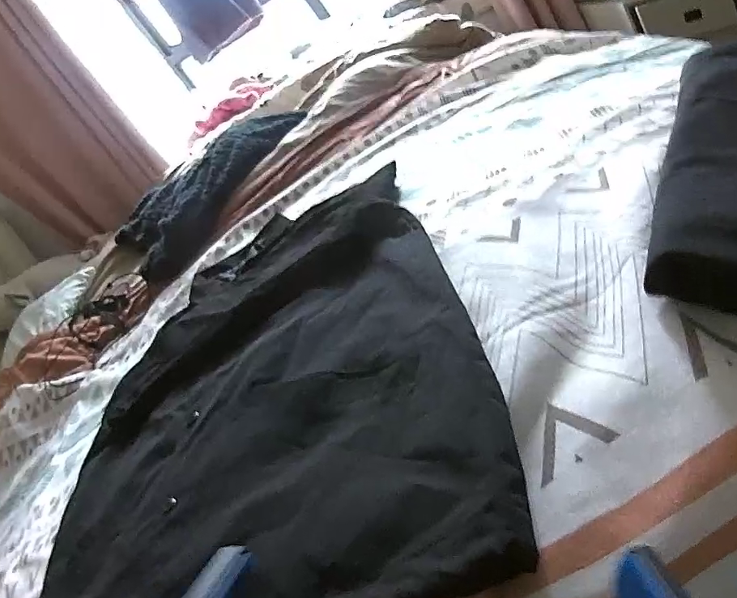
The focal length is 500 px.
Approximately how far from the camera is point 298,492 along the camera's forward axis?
0.252 metres

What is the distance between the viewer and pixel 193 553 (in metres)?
0.261

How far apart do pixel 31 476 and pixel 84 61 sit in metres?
1.418

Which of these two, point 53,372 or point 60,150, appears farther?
point 60,150

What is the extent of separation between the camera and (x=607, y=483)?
16.9 centimetres

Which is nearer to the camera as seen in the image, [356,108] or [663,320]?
[663,320]

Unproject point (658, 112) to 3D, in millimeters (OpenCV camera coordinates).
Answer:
(257, -191, 388)

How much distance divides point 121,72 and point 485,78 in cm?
204.9

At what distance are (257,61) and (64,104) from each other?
1007mm

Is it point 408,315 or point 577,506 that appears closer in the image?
point 577,506

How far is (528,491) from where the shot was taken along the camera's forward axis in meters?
0.190

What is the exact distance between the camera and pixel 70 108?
149.0cm

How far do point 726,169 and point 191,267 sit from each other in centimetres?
92.1

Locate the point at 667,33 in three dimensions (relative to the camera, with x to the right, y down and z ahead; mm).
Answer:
(813, -853, 1133)

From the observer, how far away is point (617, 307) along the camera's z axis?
231 mm

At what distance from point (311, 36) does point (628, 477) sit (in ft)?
7.699

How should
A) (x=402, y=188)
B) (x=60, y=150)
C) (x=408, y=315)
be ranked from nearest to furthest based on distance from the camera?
1. (x=408, y=315)
2. (x=402, y=188)
3. (x=60, y=150)

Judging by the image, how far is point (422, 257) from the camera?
0.376 metres

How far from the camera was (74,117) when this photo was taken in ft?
4.960

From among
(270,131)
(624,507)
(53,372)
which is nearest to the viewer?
(624,507)

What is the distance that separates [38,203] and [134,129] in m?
0.507

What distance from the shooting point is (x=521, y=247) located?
0.329 m

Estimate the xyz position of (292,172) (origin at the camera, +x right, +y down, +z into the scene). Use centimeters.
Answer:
(-16.1, -26.9, 102.1)
